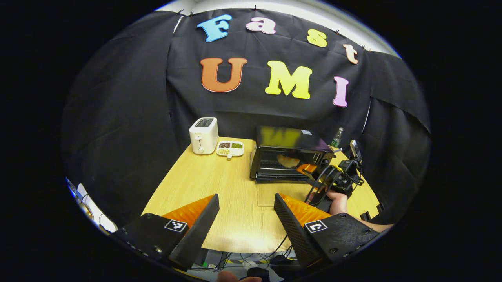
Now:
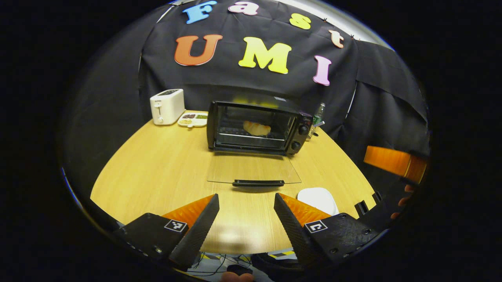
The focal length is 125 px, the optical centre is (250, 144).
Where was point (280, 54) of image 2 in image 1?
[302, 78]
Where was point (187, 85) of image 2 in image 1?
[218, 112]
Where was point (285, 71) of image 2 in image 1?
[308, 96]
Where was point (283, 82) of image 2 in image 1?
[306, 107]
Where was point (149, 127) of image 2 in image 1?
[189, 156]
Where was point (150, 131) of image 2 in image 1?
[191, 159]
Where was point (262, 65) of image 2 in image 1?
[286, 92]
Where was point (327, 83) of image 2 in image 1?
[345, 104]
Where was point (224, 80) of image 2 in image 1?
[253, 108]
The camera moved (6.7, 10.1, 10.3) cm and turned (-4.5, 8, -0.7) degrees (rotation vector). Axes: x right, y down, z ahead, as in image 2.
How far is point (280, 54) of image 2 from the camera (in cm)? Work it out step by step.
Match in image 1: (302, 78)
Lens distortion: too large to triangulate
Estimated depth ≈ 54.9 cm
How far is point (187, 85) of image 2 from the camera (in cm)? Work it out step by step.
Match in image 1: (218, 112)
Lens distortion: too large to triangulate
Estimated depth ≈ 59.3 cm
